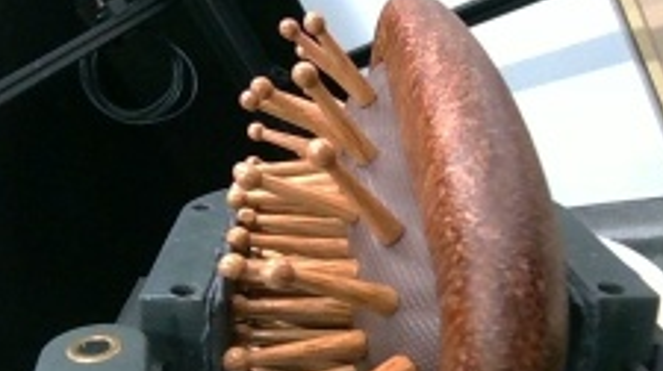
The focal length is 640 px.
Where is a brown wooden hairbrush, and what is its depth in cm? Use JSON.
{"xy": [393, 360], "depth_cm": 8.3}
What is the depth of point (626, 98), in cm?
135.3
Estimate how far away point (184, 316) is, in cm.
8.1
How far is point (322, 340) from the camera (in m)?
0.089
